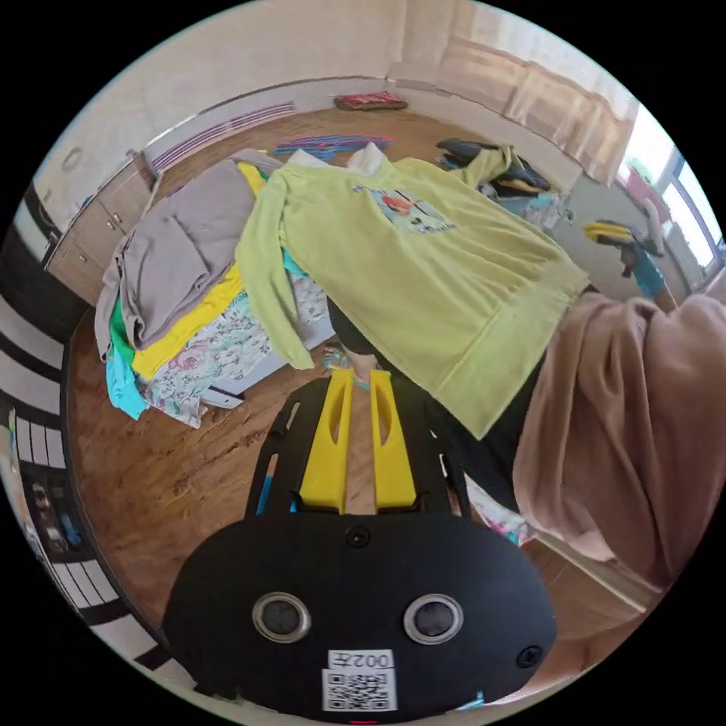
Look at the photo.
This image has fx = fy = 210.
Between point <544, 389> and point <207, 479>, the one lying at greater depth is point <207, 479>.
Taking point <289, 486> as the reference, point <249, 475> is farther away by 65 centimetres.
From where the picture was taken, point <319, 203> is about 30 centimetres away.
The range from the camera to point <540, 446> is 16 centimetres.
